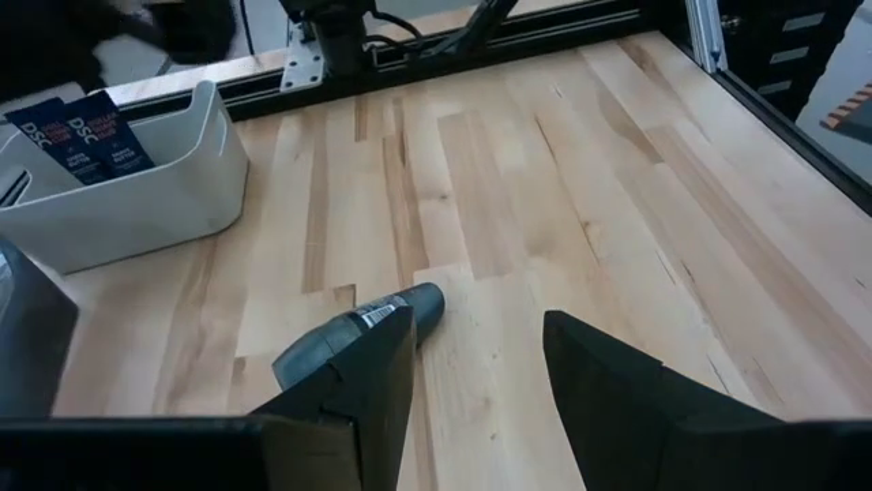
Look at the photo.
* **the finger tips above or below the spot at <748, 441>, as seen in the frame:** above
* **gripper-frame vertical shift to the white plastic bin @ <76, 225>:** down: 4.6cm
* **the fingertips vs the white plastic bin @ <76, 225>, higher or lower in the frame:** lower
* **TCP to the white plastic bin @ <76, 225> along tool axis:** 23.7cm
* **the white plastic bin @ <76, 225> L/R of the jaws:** left
